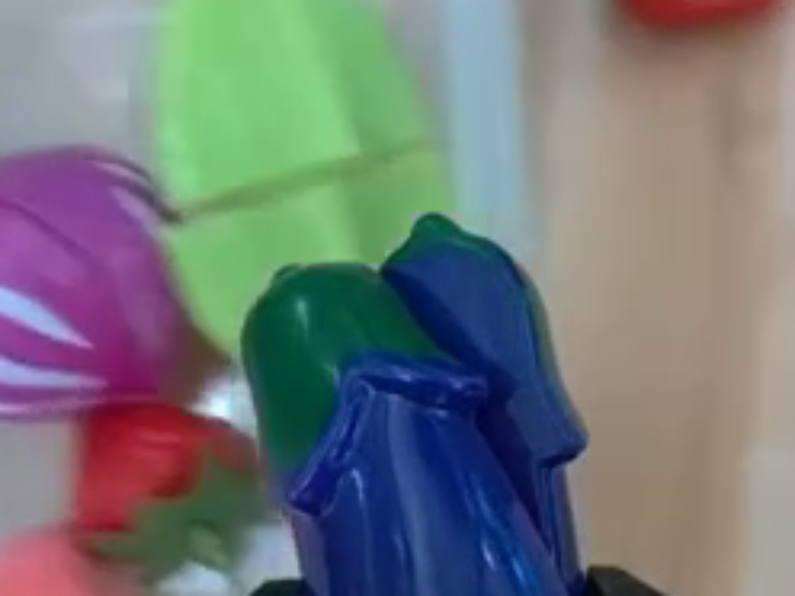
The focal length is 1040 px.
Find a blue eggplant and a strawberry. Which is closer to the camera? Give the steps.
Blue eggplant: pixel (456, 280), depth ≈ 10.5 cm
Strawberry: pixel (165, 463), depth ≈ 18.3 cm
Comparison: 10.5 < 18.3
Answer: blue eggplant
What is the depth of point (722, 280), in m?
0.20
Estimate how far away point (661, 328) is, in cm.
20.6
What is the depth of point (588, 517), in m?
0.20
